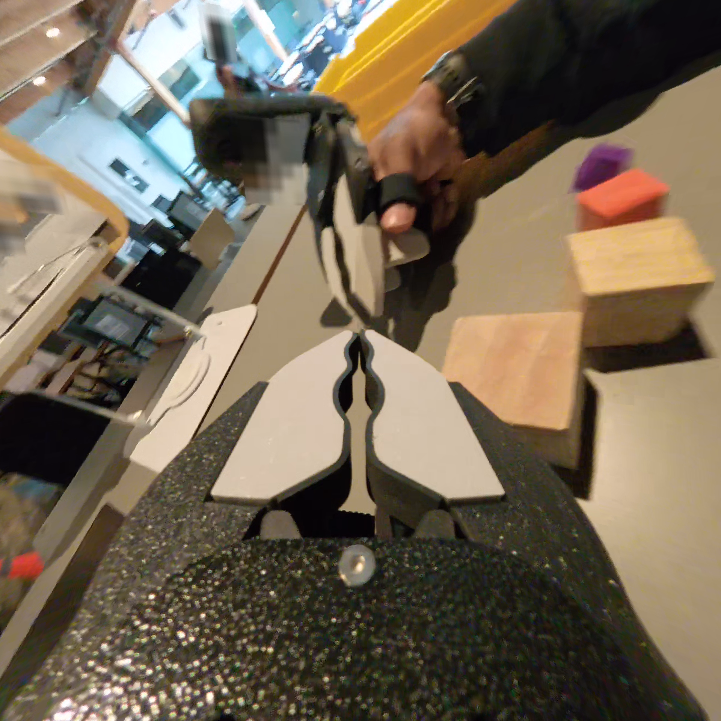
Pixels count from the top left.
Depth check: which is nearer the camera, the surface at (130, 285) or the surface at (548, 194)? Use a full sentence. Of the two, the surface at (130, 285) and the surface at (548, 194), the one nearest the camera is the surface at (548, 194).
What distance is the surface at (621, 543) from the camera at? (Unit: mm) Use a full sentence. The distance from the camera to the surface at (621, 543) is 116 millimeters.
is the surface at (498, 266) behind the surface at (639, 428) depth-wise yes
In this picture, how far from the camera is the surface at (594, 371)? (Unit: mm) Use a full sentence. Judging by eye, the surface at (594, 371) is 151 millimeters from the camera.
